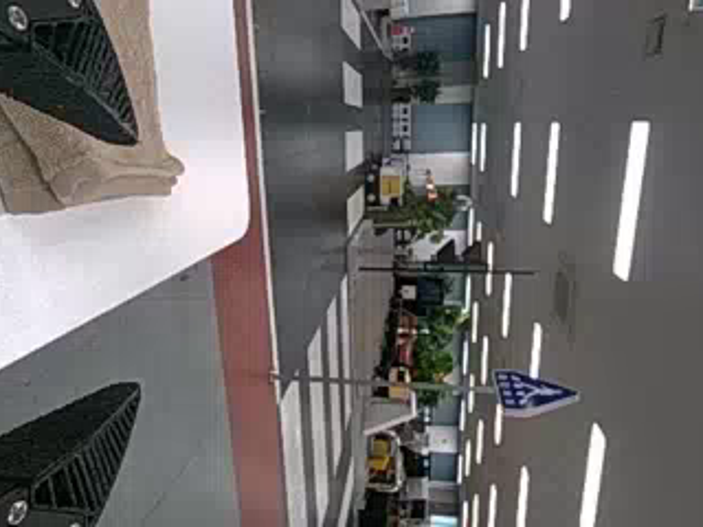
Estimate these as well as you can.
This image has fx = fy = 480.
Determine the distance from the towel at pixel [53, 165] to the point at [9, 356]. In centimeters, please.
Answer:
11.6 centimeters
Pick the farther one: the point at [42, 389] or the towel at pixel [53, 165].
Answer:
the point at [42, 389]
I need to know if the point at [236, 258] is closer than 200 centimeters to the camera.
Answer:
no
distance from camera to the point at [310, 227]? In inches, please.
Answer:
181.2 inches
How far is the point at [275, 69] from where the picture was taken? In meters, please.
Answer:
3.538 meters
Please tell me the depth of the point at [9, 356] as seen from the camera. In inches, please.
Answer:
10.4 inches
